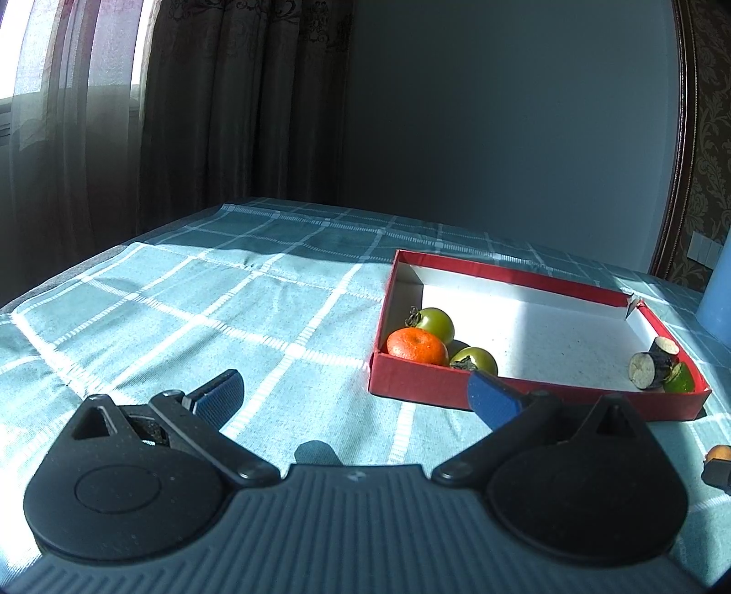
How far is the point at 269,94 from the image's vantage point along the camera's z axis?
0.873 metres

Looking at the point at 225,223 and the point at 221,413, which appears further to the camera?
the point at 225,223

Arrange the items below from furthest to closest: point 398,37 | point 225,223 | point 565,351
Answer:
point 398,37
point 225,223
point 565,351

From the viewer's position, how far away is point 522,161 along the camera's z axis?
3.329 feet

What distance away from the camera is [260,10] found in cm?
68.9

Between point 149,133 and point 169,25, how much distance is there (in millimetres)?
305

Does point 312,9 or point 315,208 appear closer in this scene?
point 315,208

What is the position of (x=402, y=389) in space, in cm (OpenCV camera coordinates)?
(2.8, 6.2, 20.4)

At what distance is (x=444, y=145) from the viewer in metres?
1.123

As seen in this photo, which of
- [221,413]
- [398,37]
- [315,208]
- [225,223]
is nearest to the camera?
[221,413]

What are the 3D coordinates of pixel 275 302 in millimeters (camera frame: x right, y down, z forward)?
(-74, 11, 306)

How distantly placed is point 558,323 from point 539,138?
0.940 m

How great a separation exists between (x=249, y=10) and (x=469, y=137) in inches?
32.73

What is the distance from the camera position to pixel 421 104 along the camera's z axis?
1104 mm

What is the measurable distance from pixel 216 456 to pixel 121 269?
1.192ft

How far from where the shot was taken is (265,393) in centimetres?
20.1

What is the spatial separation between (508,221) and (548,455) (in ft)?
3.949

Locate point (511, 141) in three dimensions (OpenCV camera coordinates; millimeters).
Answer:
(533, -513, 1010)

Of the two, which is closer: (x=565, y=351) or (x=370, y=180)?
(x=565, y=351)

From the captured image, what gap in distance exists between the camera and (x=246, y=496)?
0.161 feet

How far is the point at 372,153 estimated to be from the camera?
4.109 feet

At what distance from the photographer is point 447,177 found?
3.805 feet

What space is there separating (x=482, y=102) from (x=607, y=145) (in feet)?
1.537
